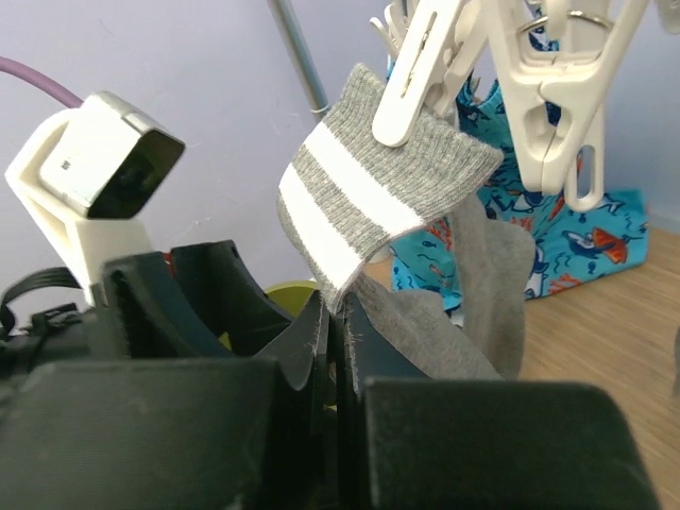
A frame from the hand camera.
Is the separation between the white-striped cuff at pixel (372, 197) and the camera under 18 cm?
Yes
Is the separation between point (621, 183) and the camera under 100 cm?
Yes
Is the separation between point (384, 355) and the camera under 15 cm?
Yes
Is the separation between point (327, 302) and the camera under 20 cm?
Yes
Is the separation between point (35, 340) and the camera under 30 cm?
Yes
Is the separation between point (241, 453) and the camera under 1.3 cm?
No
